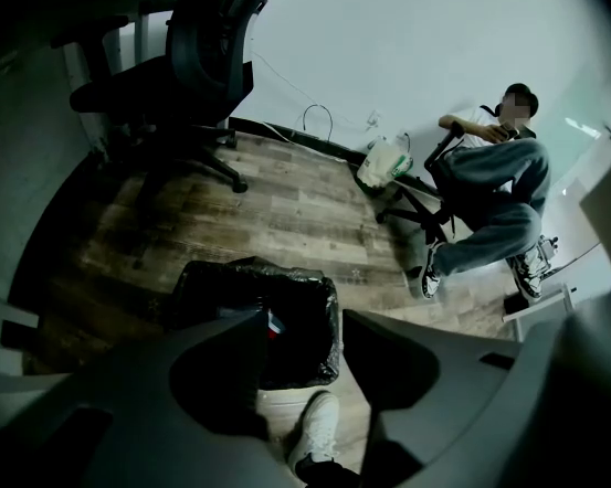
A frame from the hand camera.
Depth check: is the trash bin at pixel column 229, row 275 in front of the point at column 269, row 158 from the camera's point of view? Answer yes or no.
yes
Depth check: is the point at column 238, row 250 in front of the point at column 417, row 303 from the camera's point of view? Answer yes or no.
yes
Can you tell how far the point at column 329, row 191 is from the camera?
89.9 cm
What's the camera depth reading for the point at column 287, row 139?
97.5 cm
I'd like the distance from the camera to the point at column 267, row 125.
88.2 cm
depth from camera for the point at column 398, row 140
97.4 cm
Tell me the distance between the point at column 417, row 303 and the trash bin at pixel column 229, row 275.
88.8 cm
